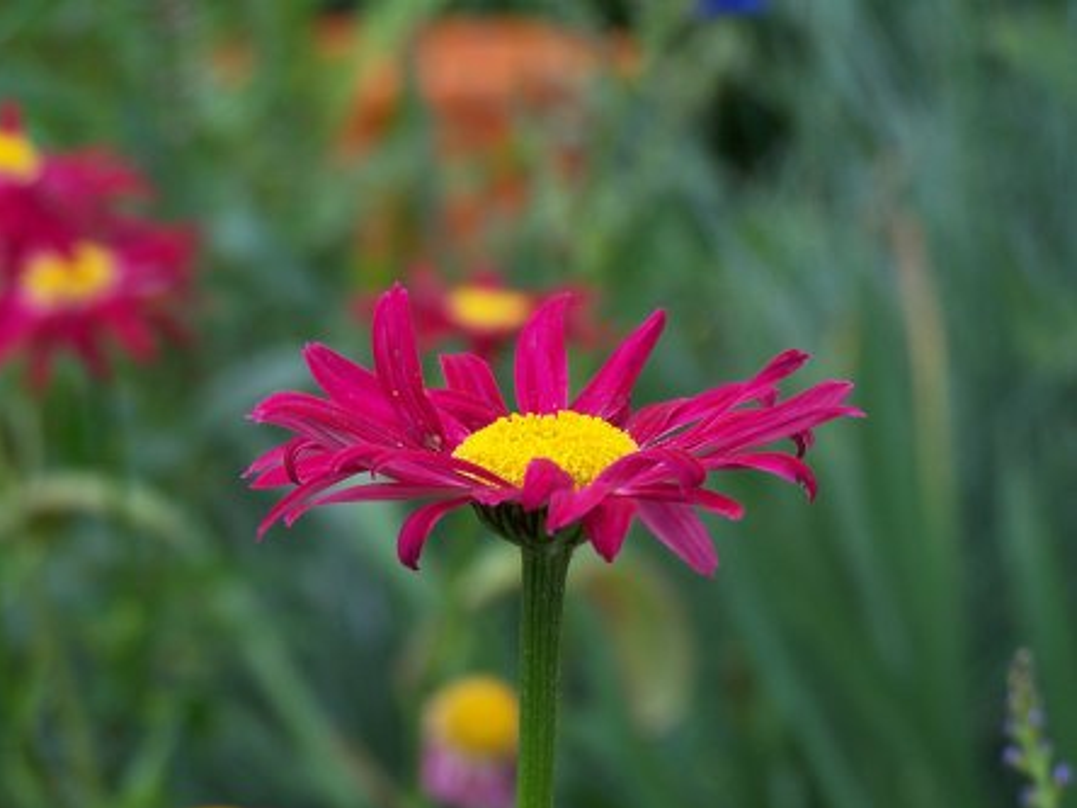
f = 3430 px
The maximum extent of the yellow flower center seen at (546, 442) is roughly 2.1 centimetres.
Relative to the camera, the pink daisy flower seen at (534, 437) sits at a depth of 39.2 centimetres.
From where the picture was taken, the magenta petal seen at (403, 370) is about 39.7 centimetres away.
